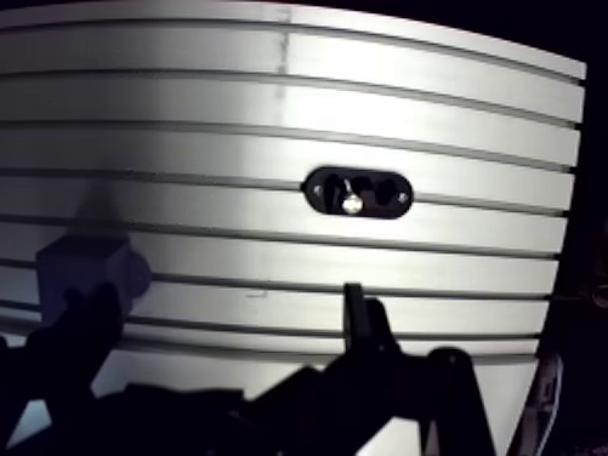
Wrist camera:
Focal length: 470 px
Seen from the camera, the surface at 509,138 lies at a depth of 0.438 m.
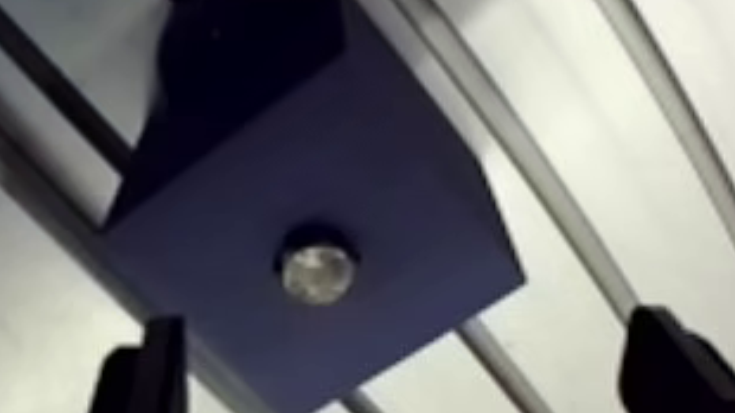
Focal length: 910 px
Seen from the camera, the surface at 636,46 lies at a depth of 0.276 m.
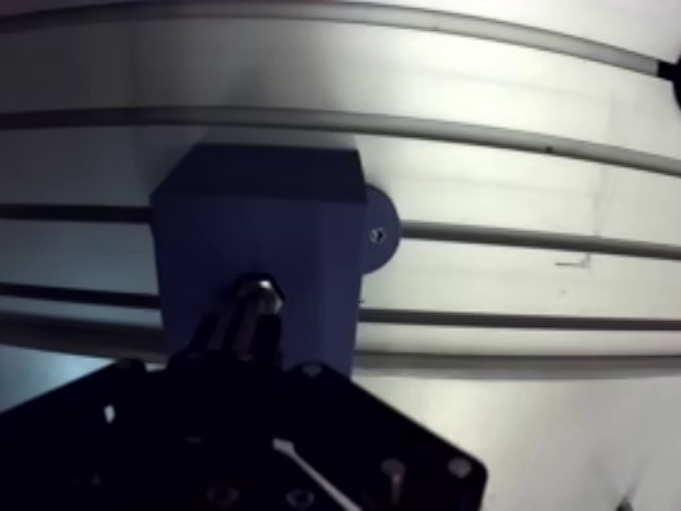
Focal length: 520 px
Seen from the camera, the surface at 237,252 lies at a depth of 0.177 m.
